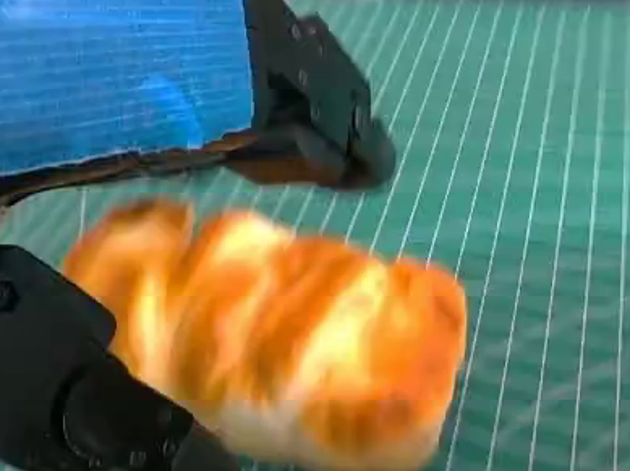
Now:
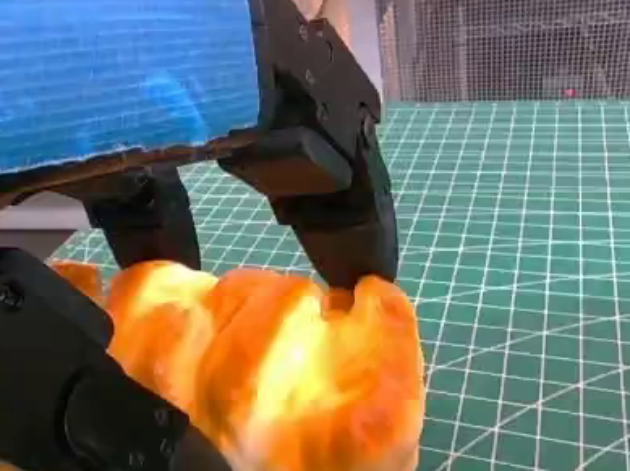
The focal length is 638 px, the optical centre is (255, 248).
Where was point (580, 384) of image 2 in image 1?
[547, 332]
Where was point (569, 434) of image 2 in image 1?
[531, 381]
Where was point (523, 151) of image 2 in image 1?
[523, 70]
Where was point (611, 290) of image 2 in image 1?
[588, 235]
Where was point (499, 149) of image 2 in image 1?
[499, 67]
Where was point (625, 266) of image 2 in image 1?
[605, 209]
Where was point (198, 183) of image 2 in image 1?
hidden
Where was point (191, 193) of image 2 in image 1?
hidden
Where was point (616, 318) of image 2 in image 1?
[588, 265]
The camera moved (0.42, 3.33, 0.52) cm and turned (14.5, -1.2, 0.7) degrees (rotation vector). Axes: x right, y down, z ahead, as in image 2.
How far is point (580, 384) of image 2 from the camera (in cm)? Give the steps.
Same point in image 1: (547, 332)
Lens distortion: small
With the camera's turn undone = (547, 332) rotated by (-14.5, 1.2, -0.7) degrees = (586, 504)
Parallax in y = 504 - 384 = 120 px
Pixels from centre = 504 - 248 = 256 px
Depth = (focal length * move down - pixels from centre * move ahead) / parallax = (638 * 3.33 - 256 * 0.52) / 120 = (2124.54 - 133.12) / 120 = 1991.42 / 120 = 16.6 cm
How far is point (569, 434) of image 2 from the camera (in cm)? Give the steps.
Same point in image 1: (531, 381)
Lens distortion: small
With the camera's turn undone = (531, 381) rotated by (-14.5, 1.2, -0.7) degrees = (576, 561)
Parallax in y = 561 - 434 = 127 px
Pixels from centre = 561 - 248 = 313 px
Depth = (focal length * move down - pixels from centre * move ahead) / parallax = (638 * 3.33 - 313 * 0.52) / 127 = (2124.54 - 162.76) / 127 = 1961.78 / 127 = 15.4 cm
